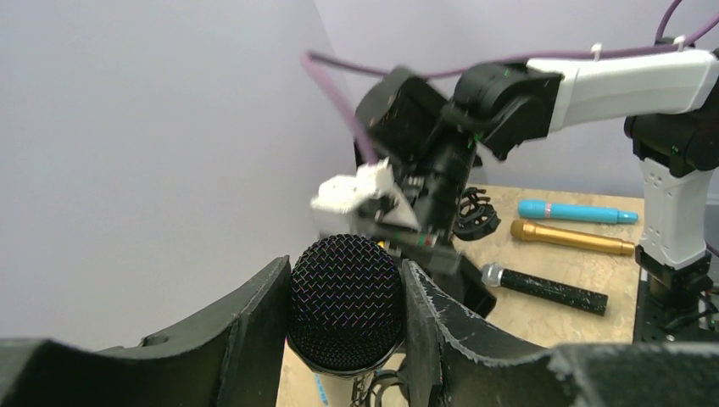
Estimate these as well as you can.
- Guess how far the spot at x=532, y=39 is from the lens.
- About 28.9 inches
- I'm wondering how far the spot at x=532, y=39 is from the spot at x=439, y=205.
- About 24.1 inches
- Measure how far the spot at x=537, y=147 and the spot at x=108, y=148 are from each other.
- About 35.8 inches
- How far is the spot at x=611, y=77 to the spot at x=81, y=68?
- About 28.1 inches
